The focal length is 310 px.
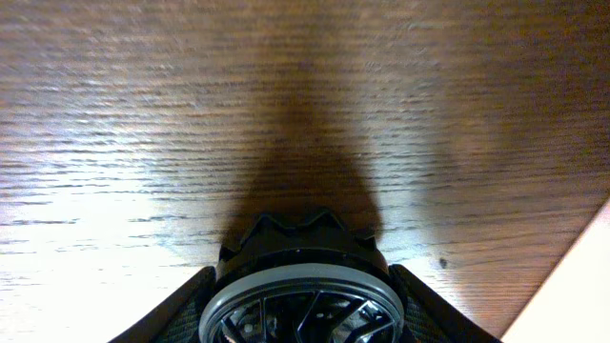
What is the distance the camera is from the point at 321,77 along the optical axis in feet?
0.227

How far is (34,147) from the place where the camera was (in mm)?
76

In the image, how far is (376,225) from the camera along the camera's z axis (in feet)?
0.311

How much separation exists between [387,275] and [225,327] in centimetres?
4.3

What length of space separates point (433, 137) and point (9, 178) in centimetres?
11.1

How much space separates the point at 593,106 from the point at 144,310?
15.3cm

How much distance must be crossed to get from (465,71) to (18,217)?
126 millimetres

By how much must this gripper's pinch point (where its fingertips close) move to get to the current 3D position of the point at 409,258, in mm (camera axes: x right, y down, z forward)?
(35, -5, 9)

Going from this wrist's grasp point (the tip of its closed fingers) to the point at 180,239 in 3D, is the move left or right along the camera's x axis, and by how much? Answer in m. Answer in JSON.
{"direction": "left", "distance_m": 0.038}

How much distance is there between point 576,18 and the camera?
0.210 feet

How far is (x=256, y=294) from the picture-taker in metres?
0.072

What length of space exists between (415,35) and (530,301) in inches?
4.61

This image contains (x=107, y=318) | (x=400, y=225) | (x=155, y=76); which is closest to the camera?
(x=155, y=76)

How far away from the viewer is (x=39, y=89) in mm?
68

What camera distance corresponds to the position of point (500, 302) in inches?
4.78

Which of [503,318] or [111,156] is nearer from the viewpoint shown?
[111,156]

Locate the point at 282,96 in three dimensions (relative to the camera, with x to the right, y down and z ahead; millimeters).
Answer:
(-6, -17, 71)

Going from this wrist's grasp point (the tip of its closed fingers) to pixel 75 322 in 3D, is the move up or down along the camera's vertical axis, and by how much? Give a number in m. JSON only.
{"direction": "down", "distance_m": 0.024}

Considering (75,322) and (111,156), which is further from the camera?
(75,322)

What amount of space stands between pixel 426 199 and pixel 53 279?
12.5 centimetres

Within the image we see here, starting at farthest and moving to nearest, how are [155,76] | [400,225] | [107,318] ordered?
1. [107,318]
2. [400,225]
3. [155,76]

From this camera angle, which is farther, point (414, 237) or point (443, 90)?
point (414, 237)

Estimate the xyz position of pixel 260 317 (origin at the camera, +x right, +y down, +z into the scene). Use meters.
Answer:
(-0.011, 0.036, 0.075)

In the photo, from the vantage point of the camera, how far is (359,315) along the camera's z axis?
0.078 m

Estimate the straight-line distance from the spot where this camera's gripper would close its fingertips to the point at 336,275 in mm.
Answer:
26

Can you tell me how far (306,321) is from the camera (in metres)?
0.077

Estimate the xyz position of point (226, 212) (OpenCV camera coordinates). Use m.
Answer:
(-0.024, 0.012, 0.090)
